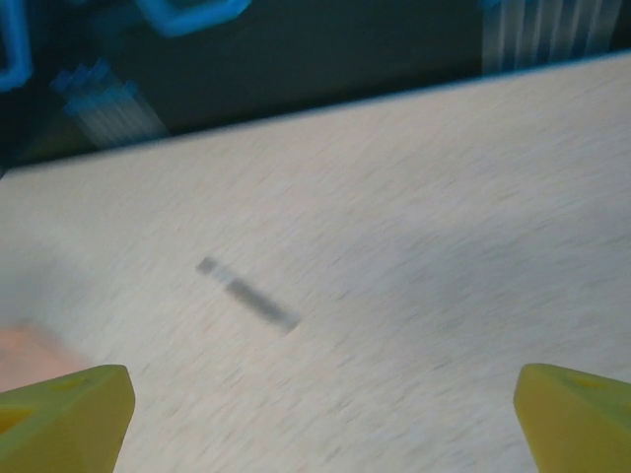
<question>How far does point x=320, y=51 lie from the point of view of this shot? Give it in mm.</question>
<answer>approx. 487 millimetres</answer>
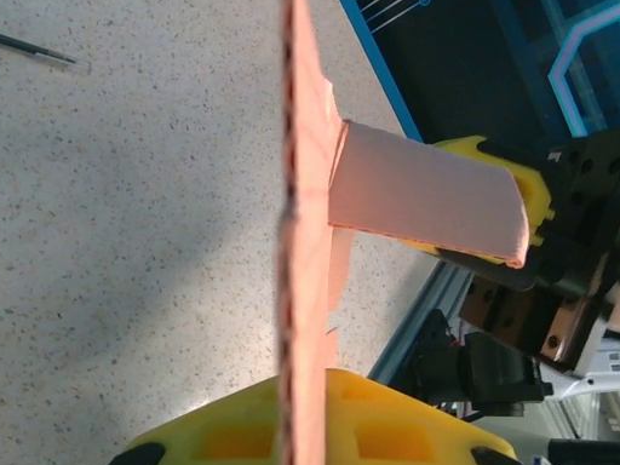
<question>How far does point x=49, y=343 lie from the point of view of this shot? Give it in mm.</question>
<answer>approx. 298 millimetres</answer>
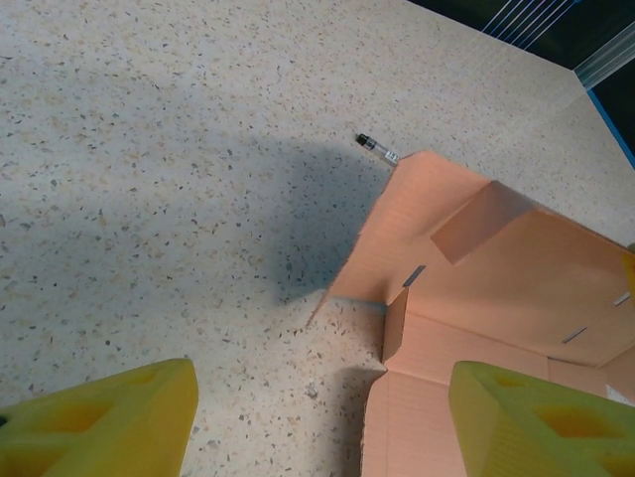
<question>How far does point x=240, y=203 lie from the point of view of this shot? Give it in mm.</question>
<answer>approx. 238 millimetres</answer>
